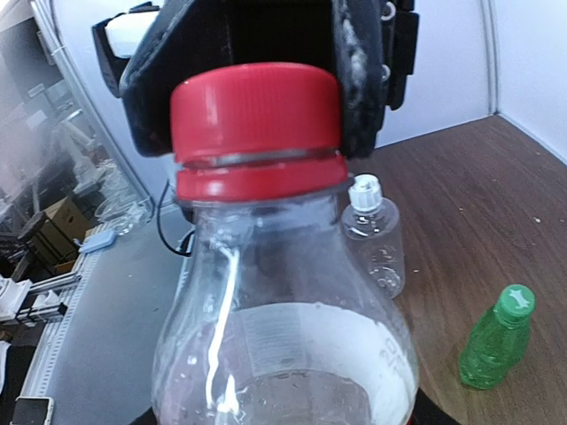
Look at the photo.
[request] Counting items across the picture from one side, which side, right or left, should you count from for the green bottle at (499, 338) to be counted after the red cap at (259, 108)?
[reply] Left.
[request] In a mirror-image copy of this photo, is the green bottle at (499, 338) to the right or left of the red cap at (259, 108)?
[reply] Left.
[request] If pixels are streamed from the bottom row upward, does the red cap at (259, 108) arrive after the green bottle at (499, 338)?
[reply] Yes.
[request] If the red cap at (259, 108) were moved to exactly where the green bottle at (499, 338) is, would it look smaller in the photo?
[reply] Yes.
